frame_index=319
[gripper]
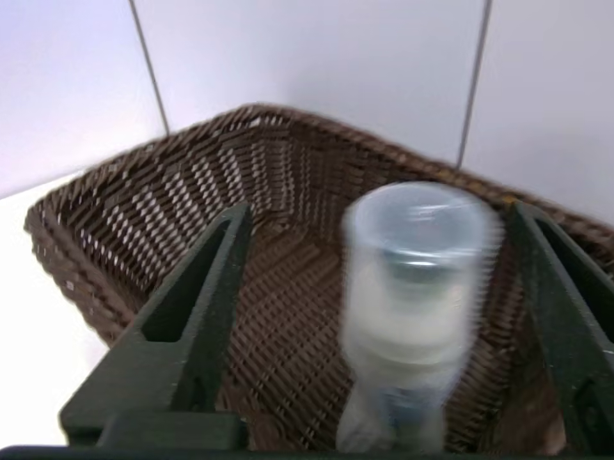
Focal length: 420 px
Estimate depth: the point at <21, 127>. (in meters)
Somewhere near 0.452 meters.
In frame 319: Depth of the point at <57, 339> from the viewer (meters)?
The camera is 0.320 meters from the point at <57, 339>.
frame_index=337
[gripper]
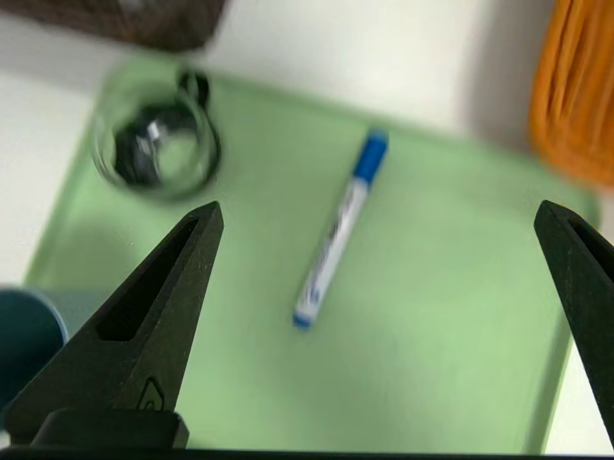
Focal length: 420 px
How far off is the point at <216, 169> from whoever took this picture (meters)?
Looks like 0.330 meters.
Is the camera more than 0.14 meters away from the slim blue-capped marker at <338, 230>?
yes
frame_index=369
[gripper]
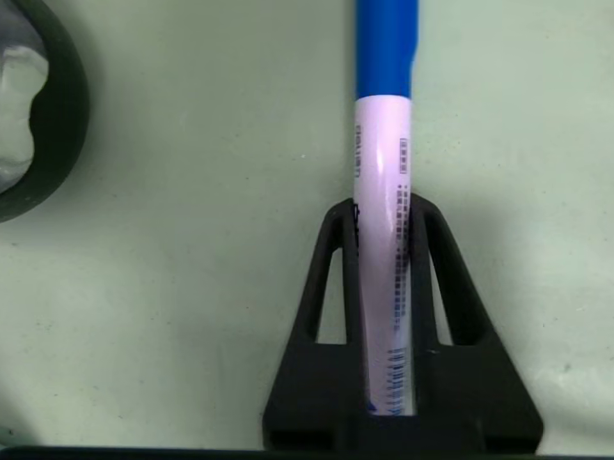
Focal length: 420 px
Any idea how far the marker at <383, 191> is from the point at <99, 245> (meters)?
Looks like 0.086 meters.
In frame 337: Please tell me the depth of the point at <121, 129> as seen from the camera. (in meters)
Estimated at 0.305 meters.
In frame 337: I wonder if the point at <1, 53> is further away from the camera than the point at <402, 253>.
yes
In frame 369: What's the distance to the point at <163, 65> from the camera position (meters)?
Roughly 0.124 meters from the viewpoint.
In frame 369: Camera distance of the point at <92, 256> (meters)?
I'd say 0.129 meters.
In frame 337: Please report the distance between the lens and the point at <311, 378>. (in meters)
It's 0.294 meters away.
